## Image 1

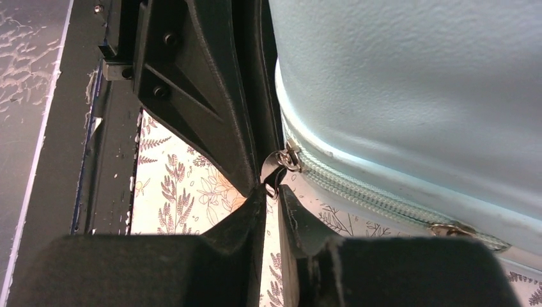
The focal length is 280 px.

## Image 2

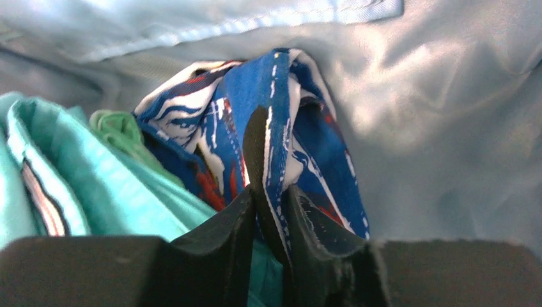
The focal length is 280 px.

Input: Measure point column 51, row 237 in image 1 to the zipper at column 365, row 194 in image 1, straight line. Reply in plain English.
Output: A string stretched from point column 51, row 237 in image 1 to the zipper at column 365, row 194 in image 1 would measure 313 mm.
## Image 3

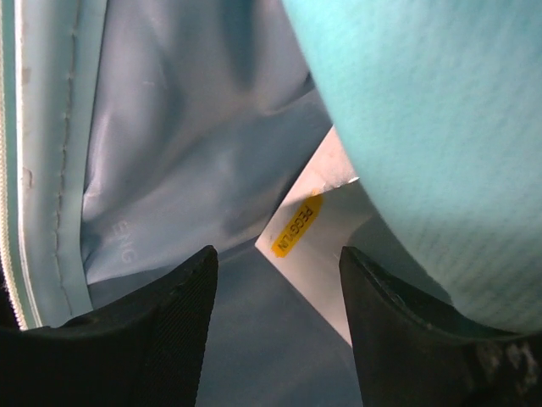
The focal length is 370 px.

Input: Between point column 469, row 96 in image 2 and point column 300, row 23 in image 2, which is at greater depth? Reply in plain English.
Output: Comparing point column 469, row 96 in image 2 with point column 300, row 23 in image 2, the object at greater depth is point column 469, row 96 in image 2.
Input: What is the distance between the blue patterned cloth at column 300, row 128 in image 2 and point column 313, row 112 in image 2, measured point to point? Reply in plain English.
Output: The blue patterned cloth at column 300, row 128 in image 2 and point column 313, row 112 in image 2 are 12 mm apart.
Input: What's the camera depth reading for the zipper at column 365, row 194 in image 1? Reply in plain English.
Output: The zipper at column 365, row 194 in image 1 is at a depth of 104 mm.
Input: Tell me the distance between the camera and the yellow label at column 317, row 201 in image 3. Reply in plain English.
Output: The yellow label at column 317, row 201 in image 3 has a depth from the camera of 155 mm.
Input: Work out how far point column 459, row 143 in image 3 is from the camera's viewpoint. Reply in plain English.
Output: The depth of point column 459, row 143 in image 3 is 59 mm.
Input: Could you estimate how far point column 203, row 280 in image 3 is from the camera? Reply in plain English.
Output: Point column 203, row 280 in image 3 is at a depth of 120 mm.
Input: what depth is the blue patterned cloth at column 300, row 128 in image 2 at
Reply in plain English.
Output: The picture puts the blue patterned cloth at column 300, row 128 in image 2 at a depth of 146 mm.
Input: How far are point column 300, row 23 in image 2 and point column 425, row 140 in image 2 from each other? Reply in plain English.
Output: Taking depth into account, point column 300, row 23 in image 2 and point column 425, row 140 in image 2 are 105 mm apart.
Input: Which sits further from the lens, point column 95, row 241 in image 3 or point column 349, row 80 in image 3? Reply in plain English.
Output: Checking point column 349, row 80 in image 3 against point column 95, row 241 in image 3, the farther from the camera turns out to be point column 95, row 241 in image 3.
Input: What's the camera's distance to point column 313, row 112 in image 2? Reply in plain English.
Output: Along the camera's viewing axis, point column 313, row 112 in image 2 is 150 mm out.
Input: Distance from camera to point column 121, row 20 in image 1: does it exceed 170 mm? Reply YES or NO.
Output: NO
